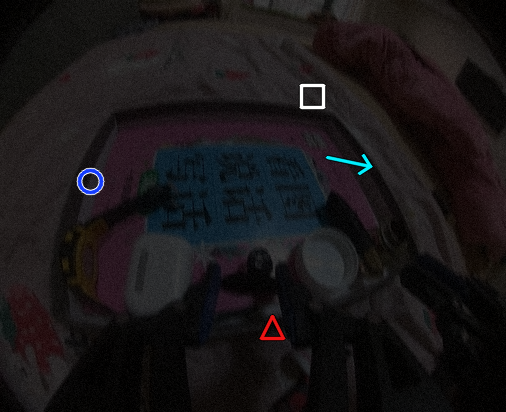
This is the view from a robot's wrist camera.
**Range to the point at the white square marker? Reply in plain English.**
About 309mm.

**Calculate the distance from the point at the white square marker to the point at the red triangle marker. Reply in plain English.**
My estimate is 375mm.

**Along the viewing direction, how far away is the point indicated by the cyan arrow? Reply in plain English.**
It's 196mm away.

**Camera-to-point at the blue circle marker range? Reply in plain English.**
It's 136mm away.

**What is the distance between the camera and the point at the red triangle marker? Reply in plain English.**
Close to 126mm.

